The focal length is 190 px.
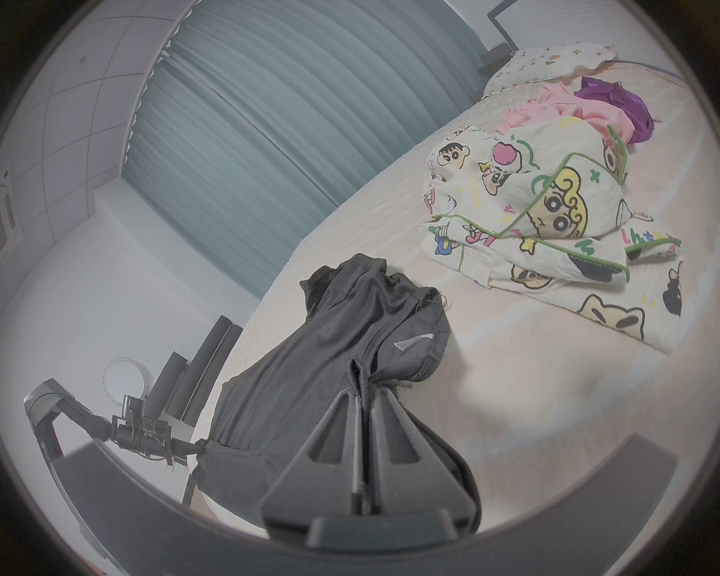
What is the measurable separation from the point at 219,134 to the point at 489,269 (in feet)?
6.82

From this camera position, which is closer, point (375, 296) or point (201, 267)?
point (375, 296)

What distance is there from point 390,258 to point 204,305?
2.43 metres

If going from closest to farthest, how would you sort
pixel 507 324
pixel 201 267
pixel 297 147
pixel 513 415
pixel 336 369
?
pixel 513 415
pixel 507 324
pixel 336 369
pixel 297 147
pixel 201 267

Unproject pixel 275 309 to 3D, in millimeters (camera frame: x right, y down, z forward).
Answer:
(-284, 73, 619)

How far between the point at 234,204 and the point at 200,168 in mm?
512

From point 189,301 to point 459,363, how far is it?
256.8cm

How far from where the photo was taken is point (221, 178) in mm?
1415

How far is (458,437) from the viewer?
3.78 inches

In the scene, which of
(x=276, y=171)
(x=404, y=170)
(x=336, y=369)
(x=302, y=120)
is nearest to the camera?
(x=336, y=369)

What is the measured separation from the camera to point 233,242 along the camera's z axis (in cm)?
189.0

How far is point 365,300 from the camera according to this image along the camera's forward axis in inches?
8.69

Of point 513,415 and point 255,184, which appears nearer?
point 513,415

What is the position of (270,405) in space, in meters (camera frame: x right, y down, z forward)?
(-0.130, 0.173, 0.243)

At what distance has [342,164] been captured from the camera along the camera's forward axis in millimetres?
1316

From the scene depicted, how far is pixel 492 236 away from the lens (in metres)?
0.14

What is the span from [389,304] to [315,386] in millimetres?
126

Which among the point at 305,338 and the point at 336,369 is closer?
the point at 336,369

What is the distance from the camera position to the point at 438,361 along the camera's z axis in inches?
5.21

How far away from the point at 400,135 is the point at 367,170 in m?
0.35

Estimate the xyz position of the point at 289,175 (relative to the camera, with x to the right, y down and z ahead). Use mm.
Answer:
(-573, -919, 1405)

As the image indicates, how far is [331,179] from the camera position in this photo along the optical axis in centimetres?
139.6

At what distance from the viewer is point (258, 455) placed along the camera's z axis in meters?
0.18
